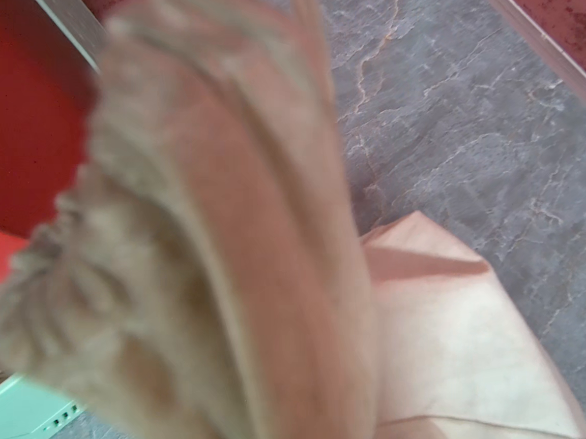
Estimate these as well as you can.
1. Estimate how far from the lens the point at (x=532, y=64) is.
About 0.265 m
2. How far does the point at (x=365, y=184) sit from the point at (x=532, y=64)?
About 0.173 m
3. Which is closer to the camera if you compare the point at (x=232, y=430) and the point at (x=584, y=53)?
The point at (x=232, y=430)
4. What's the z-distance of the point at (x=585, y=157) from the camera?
About 0.235 m
